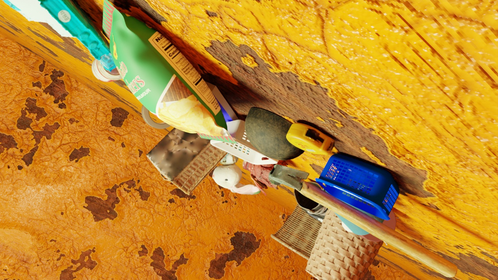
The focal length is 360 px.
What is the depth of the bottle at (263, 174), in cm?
89.8
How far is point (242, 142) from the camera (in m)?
0.70
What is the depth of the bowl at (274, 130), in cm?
62.1
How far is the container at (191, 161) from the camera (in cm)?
90.5
